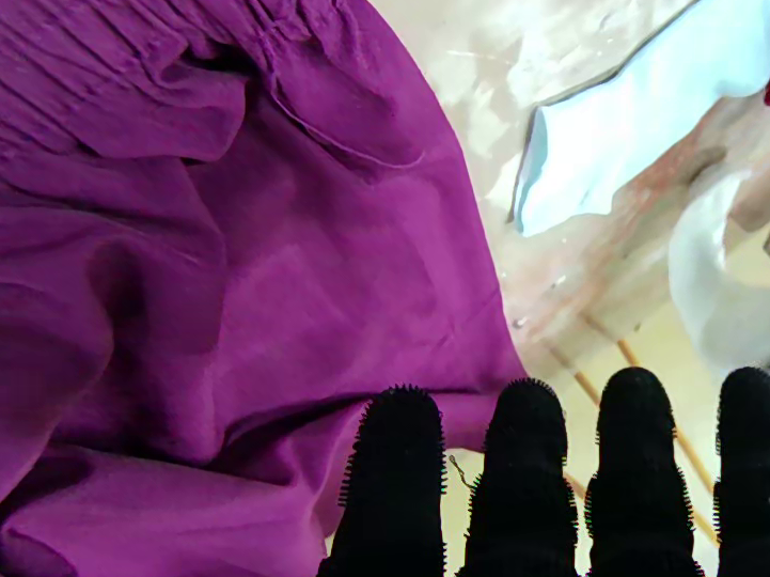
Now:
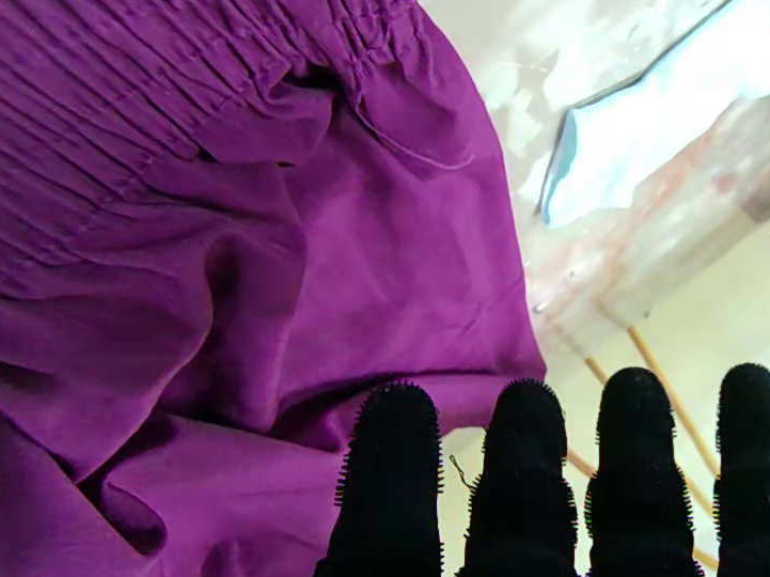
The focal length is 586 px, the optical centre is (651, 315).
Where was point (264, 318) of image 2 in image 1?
[183, 339]
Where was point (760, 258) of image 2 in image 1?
[753, 267]
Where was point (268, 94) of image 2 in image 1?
[160, 76]
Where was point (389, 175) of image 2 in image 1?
[327, 176]
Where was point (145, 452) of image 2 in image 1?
[55, 492]
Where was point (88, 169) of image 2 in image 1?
out of view
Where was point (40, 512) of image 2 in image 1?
out of view
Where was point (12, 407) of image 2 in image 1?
out of view
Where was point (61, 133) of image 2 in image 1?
out of view
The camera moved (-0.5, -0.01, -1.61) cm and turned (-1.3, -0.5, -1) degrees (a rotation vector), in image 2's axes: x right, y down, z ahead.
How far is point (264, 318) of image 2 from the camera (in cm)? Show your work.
Same point in image 1: (183, 339)
Lens distortion: small
Without the rotation = (183, 339) rotated by (1.3, 0.5, 1) degrees = (191, 318)
Disparity in x = 191 − 264 = -73 px
Pixels from centre = 191 − 651 = -460 px
Depth = (focal length × move right − pixels from centre × move ahead) ÷ disparity = (586 × (-0.5) − (-460) × (-1.61)) ÷ (-73) = (-293 − 740.6) ÷ (-73) = -1033.6 ÷ (-73) = 14.2 cm
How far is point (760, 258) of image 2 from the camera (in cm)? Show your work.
Same point in image 1: (753, 267)
Lens distortion: small
Without the rotation = (753, 267) rotated by (1.3, 0.5, 1) degrees = (759, 255)
Disparity in y = 255 − 258 = -3 px, too small to triangulate
Depth by eye ≈ 76.4 cm
